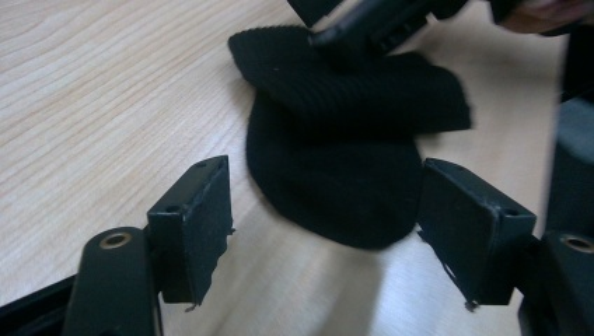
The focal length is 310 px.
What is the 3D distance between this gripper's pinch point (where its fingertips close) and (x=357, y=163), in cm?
2.6

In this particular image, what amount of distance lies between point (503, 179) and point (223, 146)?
0.130m

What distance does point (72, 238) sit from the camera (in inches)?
3.97

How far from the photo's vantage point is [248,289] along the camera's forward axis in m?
0.101

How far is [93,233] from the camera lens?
103mm

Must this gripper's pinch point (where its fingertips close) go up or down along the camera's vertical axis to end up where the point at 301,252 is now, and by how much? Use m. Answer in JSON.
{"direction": "down", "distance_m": 0.023}

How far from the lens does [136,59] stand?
0.149 metres

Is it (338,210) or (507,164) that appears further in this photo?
(507,164)

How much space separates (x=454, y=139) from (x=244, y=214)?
4.32 inches

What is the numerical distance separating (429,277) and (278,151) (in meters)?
0.076

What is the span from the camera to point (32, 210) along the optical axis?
0.340ft

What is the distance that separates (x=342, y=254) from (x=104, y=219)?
8.5cm

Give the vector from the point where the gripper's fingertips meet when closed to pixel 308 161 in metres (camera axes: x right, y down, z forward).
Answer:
(-0.005, -0.010, 0.014)

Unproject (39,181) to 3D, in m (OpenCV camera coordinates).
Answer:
(-0.093, 0.005, 0.109)

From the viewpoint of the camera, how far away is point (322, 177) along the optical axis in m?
0.123

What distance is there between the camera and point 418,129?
5.60 inches

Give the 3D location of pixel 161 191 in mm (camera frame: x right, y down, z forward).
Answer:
(-51, 9, 114)

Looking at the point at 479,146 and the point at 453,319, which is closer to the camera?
the point at 453,319

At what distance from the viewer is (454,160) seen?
14.3 cm

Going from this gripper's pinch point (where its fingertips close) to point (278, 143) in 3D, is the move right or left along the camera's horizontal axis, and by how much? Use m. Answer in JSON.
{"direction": "left", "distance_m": 0.018}

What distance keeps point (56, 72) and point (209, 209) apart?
11.9 centimetres

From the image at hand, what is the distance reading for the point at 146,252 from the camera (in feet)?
0.202

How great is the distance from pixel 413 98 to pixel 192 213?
4.23 inches

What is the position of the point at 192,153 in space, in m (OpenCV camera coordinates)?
(-0.043, -0.006, 0.125)
